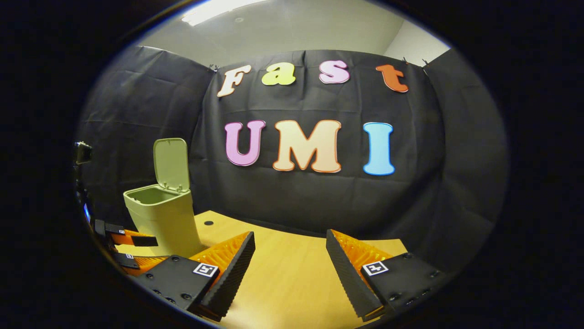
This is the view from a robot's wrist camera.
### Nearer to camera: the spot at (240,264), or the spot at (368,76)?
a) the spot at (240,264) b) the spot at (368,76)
a

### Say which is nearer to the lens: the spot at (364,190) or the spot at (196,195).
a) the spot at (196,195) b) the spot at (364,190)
b

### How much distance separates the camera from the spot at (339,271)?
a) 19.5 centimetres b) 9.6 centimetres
b

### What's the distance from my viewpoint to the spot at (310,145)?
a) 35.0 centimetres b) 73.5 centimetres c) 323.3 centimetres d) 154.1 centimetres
b

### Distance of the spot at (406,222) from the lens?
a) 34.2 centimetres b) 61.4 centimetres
b

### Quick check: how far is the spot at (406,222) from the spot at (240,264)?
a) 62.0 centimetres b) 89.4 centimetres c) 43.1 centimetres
b

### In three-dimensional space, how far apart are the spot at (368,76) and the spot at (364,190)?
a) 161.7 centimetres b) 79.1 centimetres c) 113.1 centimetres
b

